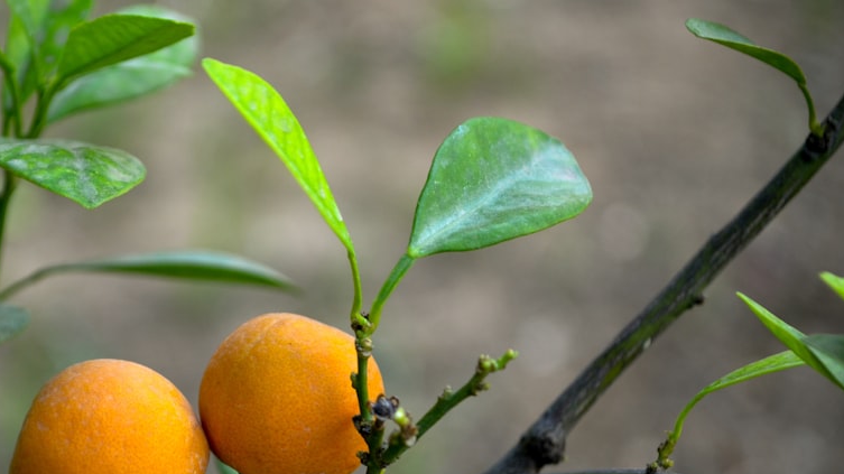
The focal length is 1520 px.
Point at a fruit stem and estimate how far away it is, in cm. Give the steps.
Location: (448, 402)
Endpoints: (380, 462), (512, 350)
Size in pixels = sqrt((512 - 380)**2 + (462 - 350)**2) = 173 px
Physical size ~ 3.1 cm
Distance from the camera = focal length * physical size / size in pixels = 1520 * 3.1 / 173 = 27.2 cm
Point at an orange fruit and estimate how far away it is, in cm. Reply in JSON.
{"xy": [111, 456], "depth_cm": 27.9}
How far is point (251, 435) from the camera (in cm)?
28.4
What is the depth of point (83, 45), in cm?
31.5
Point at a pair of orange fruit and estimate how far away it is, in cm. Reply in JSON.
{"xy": [163, 447], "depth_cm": 28.2}
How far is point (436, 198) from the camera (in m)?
0.285
